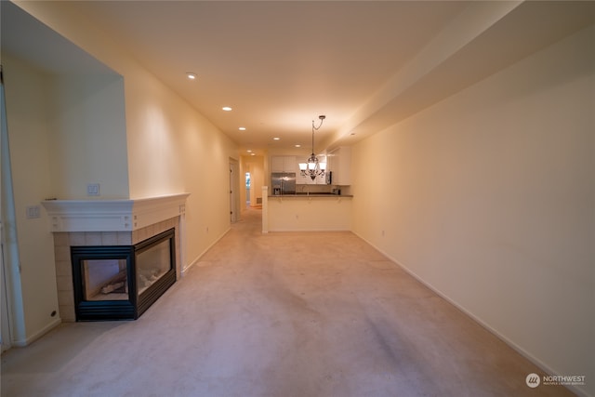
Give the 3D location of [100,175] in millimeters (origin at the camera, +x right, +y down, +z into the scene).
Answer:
(-1878, -222, 2338)

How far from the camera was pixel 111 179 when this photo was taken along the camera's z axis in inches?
92.4

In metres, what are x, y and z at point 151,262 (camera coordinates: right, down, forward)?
(-1.81, 0.79, 3.02)

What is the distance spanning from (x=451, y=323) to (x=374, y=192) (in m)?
3.06

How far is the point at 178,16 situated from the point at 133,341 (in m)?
2.63

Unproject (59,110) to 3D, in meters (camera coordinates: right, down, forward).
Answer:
(-2.20, -0.81, 2.25)

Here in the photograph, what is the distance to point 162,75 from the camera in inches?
111

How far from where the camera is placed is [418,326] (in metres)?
2.31

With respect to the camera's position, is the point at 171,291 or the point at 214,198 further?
the point at 214,198

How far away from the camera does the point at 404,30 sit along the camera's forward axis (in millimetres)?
1966

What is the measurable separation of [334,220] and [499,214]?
4.69 m

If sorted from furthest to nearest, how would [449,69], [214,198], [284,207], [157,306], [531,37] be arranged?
[284,207] → [214,198] → [157,306] → [449,69] → [531,37]

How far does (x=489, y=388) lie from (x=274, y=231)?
542 centimetres

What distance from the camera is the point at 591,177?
5.01 ft

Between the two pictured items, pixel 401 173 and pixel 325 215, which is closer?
pixel 401 173

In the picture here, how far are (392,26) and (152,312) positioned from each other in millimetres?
3456

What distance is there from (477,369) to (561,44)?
2.35 m

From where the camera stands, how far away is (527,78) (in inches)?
75.2

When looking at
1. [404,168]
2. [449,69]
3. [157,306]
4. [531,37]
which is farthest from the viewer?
[404,168]

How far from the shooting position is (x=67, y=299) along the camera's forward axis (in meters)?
2.35

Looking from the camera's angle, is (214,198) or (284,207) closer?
(214,198)

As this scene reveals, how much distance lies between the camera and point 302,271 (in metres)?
3.71

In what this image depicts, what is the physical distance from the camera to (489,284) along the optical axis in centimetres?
228
